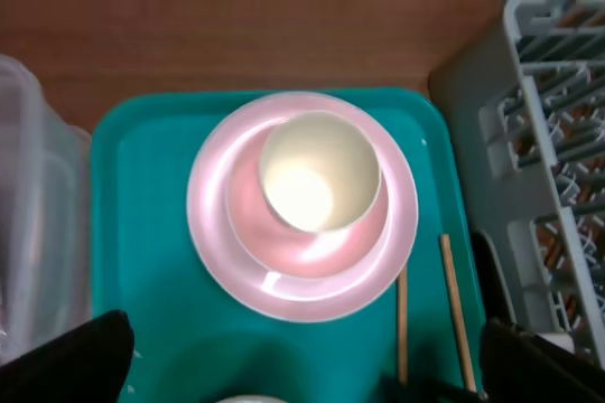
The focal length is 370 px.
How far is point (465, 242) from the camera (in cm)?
31.7
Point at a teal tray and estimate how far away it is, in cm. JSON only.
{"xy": [219, 352], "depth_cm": 27.7}
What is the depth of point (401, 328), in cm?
29.9
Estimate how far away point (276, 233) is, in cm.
29.2
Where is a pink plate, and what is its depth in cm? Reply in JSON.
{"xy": [292, 298], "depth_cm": 27.5}
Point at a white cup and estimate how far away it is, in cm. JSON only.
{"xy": [320, 171], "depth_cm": 22.0}
